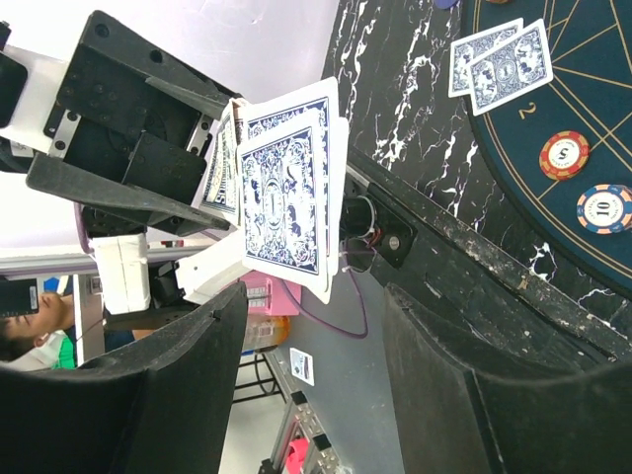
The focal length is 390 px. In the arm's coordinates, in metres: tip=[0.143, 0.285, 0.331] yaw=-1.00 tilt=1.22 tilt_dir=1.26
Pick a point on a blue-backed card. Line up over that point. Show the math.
Blue-backed card: at (279, 162)
Spot straight below the gripper: (312, 292)
Gap right in the image ≈ -0.019 m
Gap up in the image ≈ 0.052 m
Image right, in the arm's axes = (cos(yaw), sin(yaw)) = (cos(-1.00), sin(-1.00)) = (0.540, -0.841)
Image up, in the arm's axes = (-sin(yaw), cos(yaw)) = (0.841, 0.540)
Move = gap right * image right + gap up * image up = -0.019 * (0.540, -0.841) + 0.052 * (0.841, 0.540) = (0.033, 0.044) m
Target = tip + move = (0.143, 0.285) + (0.033, 0.044) = (0.176, 0.329) m
Distance to move = sqrt(0.033^2 + 0.044^2) = 0.055 m
Lined up to begin with (within 0.02 m)? 0.055 >= 0.02, so no
